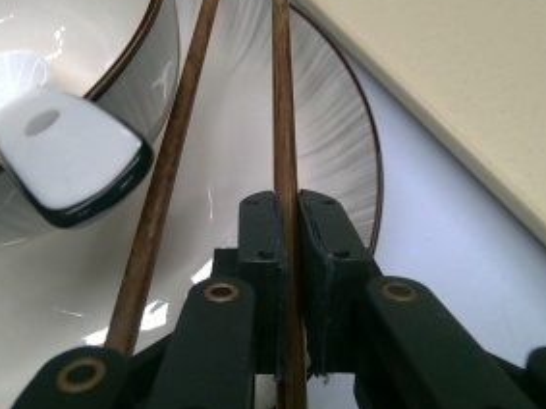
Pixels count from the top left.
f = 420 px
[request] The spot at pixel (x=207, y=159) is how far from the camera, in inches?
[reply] 5.9 inches
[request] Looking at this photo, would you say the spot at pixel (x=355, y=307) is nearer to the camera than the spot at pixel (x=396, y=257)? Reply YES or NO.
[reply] YES
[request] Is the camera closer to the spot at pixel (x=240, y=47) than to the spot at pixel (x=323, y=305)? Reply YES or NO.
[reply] NO
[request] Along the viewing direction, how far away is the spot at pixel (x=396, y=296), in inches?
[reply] 2.8 inches
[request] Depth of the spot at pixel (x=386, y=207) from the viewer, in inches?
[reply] 5.9 inches
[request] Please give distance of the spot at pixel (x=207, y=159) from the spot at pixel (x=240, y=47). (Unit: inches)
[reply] 1.8 inches
